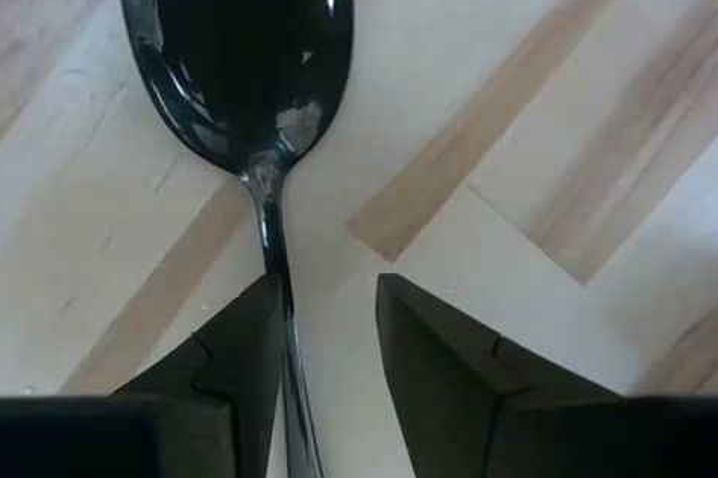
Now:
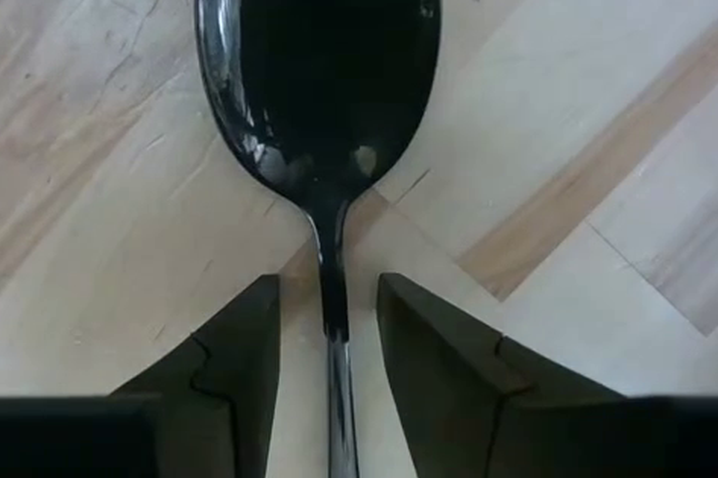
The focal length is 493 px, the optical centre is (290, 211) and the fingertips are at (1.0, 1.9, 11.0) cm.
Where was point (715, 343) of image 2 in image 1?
[592, 292]
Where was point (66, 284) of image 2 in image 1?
out of view
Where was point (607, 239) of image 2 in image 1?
[486, 198]
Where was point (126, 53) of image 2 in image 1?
[14, 39]
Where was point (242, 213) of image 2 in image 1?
[140, 182]
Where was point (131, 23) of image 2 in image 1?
[16, 9]
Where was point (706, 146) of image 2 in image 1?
[572, 105]
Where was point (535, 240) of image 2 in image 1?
[420, 202]
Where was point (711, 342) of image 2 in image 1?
[588, 291]
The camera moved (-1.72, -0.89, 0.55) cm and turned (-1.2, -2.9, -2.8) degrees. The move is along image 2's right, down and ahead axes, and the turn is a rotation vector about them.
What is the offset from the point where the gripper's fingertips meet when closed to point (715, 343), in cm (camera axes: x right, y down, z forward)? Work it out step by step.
In image 1: (592, 292)
Lens distortion: small
Without the rotation = (592, 292) rotated by (1.2, 2.9, 2.8) degrees = (622, 300)
Parallax in x = 622 − 715 = -93 px
Pixels from centre = 622 − 290 = 332 px
Depth = (focal length × move right − pixels from centre × move ahead) ÷ parallax = (493 × (-1.72) − 332 × 0.55) ÷ (-93) = (-847.96 − 182.6) ÷ (-93) = -1030.56 ÷ (-93) = 11.1 cm
Right of the camera = (x − centre x) × depth ÷ focal length = (715 − 290) × 11.1 ÷ 493 = 9.6 cm
Down from the camera = (y − centre y) × depth ÷ focal length = (343 − 211) × 11.1 ÷ 493 = 3.0 cm
From the fingertips = (right, down, depth) − fingertips = (9.6, 3.0, 11.1) − (1.0, 1.9, 11.0) = (8.6, 1.1, 0.1) cm
Would closing now pinch that exact spot? no
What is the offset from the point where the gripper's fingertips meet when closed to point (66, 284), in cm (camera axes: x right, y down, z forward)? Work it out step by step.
In image 1: out of view, so can't triangulate
Depth by eye ≈ 10.3 cm
Right of the camera = (x − centre x) × depth ÷ focal length = (66 − 290) × 10.3 ÷ 493 = -4.7 cm
Down from the camera = (y − centre y) × depth ÷ focal length = (284 − 211) × 10.3 ÷ 493 = 1.5 cm
From the fingertips = (right, down, depth) − fingertips = (-4.7, 1.5, 10.3) − (1.0, 1.9, 11.0) = (-5.7, -0.4, -0.7) cm
Would closing now pinch that exact spot? no
